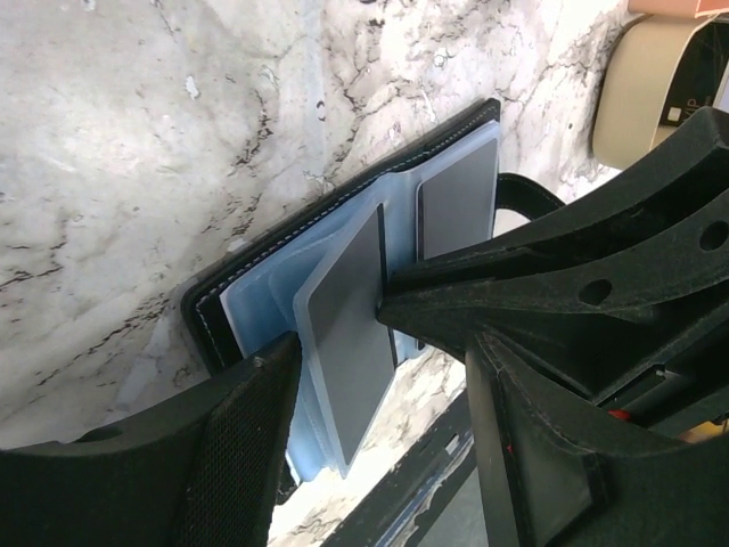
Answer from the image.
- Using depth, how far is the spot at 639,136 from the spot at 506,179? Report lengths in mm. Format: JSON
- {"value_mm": 147}
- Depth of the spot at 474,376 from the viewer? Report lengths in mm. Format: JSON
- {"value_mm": 131}
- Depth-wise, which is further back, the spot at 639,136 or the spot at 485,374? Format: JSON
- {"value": "spot at 639,136"}
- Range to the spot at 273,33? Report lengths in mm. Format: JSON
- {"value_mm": 122}
